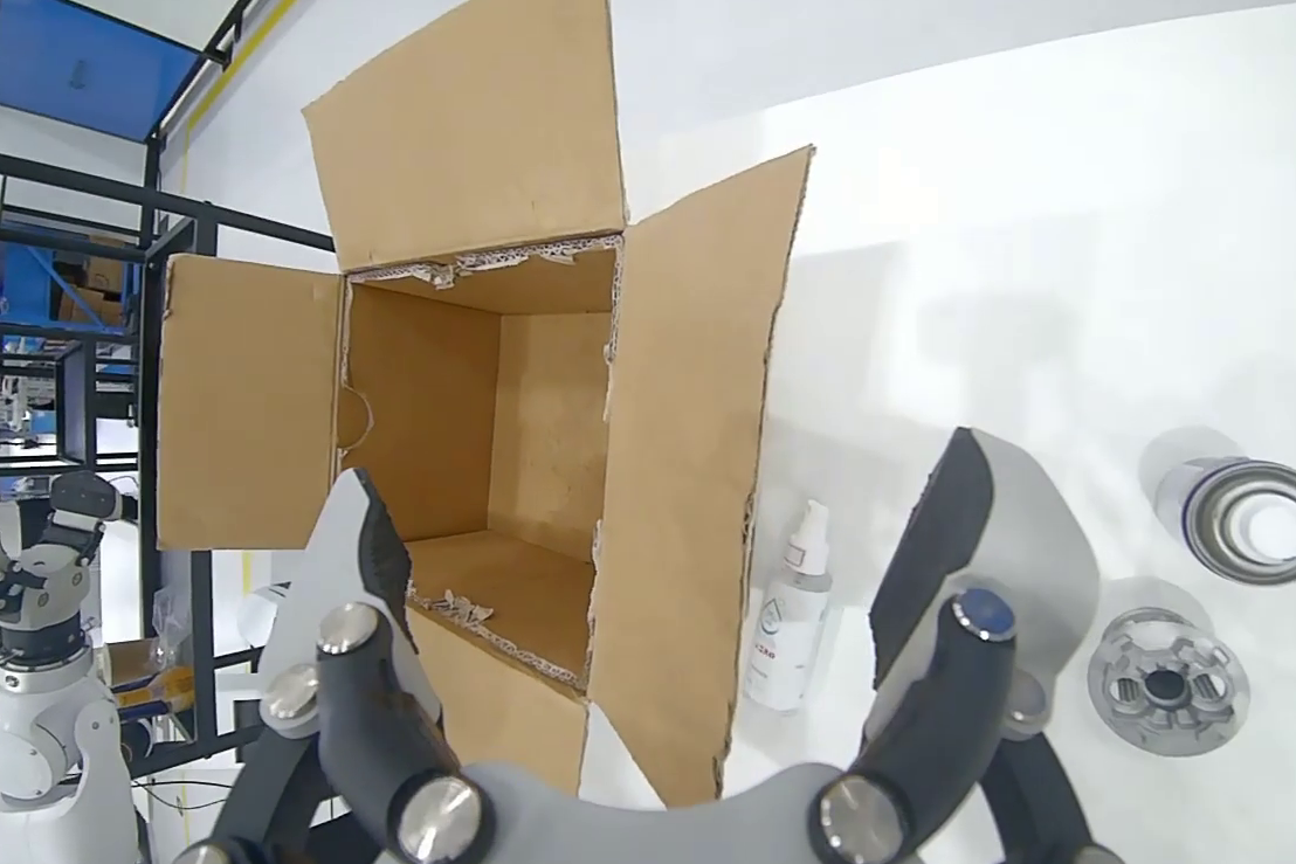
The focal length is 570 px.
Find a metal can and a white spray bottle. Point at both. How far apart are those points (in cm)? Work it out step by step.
Metal can: pixel (1242, 506), depth ≈ 18.1 cm
White spray bottle: pixel (790, 612), depth ≈ 35.5 cm
Gap across the image ≈ 15.7 cm
Depth gap = 35.5 - 18.1 = 17.4 cm
Straight-line distance = √(gap across the image² + depth gap²) = √(15.7² + 17.4²) = 23.4 cm
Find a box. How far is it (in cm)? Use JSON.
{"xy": [475, 137], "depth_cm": 32.0}
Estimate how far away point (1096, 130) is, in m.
0.29
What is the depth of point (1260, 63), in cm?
24.9
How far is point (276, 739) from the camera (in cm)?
7.6
